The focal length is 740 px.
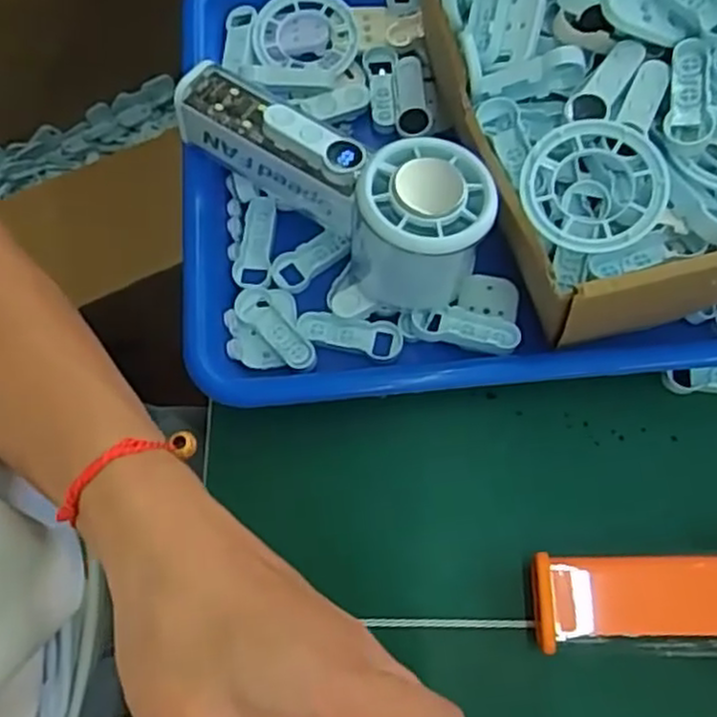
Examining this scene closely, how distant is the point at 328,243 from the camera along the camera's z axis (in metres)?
0.364

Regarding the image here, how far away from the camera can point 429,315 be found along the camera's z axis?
34.8cm

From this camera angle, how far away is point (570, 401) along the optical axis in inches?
13.60

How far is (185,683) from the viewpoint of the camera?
20.4 cm

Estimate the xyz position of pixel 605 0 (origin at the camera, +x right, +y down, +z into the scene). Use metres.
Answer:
(0.104, -0.150, 0.309)

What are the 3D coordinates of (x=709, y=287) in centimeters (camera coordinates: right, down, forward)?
(13.9, -2.8, 29.1)

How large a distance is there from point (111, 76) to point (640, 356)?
717 millimetres

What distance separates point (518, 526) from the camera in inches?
13.00

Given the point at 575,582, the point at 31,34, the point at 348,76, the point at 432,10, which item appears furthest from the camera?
the point at 31,34

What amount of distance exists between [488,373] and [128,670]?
189mm

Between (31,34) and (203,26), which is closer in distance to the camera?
(203,26)

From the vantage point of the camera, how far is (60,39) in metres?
0.737

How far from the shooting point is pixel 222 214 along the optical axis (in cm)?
37.1

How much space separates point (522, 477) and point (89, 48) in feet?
2.229

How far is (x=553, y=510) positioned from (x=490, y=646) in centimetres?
6.6

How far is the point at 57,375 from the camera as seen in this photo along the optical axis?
25.9cm

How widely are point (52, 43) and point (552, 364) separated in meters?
0.651

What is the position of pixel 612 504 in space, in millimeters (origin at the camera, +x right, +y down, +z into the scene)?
(115, 66, 332)

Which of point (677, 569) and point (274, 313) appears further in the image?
point (274, 313)

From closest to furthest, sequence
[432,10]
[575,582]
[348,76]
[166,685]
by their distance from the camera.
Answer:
[166,685]
[575,582]
[432,10]
[348,76]

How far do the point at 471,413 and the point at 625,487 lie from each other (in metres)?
0.077

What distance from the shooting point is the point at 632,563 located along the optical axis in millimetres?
299

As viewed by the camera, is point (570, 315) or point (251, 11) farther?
point (251, 11)
